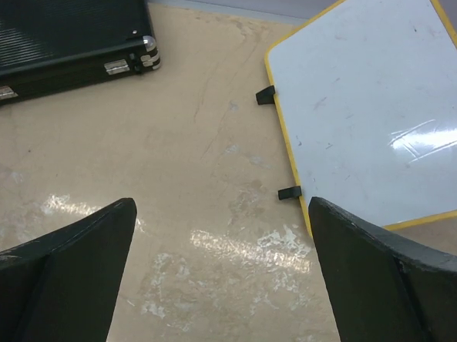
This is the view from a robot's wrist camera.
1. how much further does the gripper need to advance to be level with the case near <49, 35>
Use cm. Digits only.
34.5
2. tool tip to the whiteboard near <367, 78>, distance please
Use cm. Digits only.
29.8
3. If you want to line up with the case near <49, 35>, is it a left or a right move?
left
